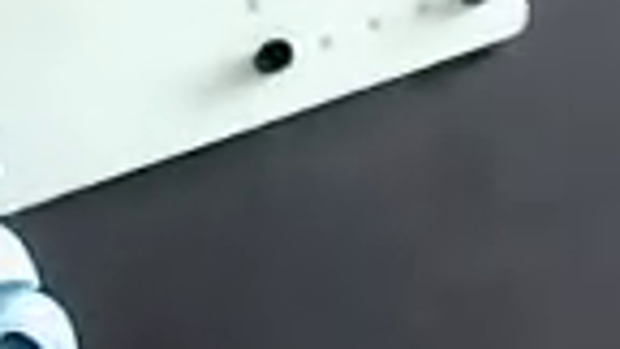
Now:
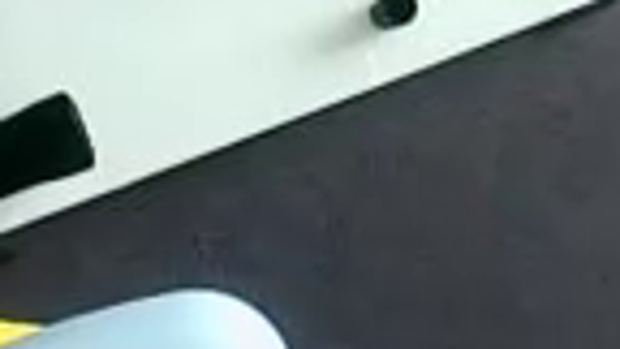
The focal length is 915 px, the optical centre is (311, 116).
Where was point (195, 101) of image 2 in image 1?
[98, 133]
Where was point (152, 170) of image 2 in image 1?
[60, 191]
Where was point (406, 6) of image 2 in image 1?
[285, 53]
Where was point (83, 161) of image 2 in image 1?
out of view
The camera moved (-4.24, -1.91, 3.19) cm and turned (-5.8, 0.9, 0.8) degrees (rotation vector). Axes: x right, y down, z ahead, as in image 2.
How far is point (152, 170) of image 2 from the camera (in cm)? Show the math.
In image 1: (60, 191)
Lens distortion: too large to triangulate
Estimated depth ≈ 26.3 cm
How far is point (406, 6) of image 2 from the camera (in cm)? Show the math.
In image 1: (285, 53)
Lens distortion: small
Corrected for the turn = (285, 53) rotated by (5.8, -0.9, -0.8) degrees = (269, -41)
Parallax in x = 269 - 406 = -137 px
Pixels from centre = 269 - 311 = -42 px
Depth = (focal length · move right - pixels from centre · move ahead) / parallax = (915 · (-4.24) - (-42) · 3.19) / (-137) = (-3879.6 - (-133.98)) / (-137) = -3745.62 / (-137) = 27.3 cm
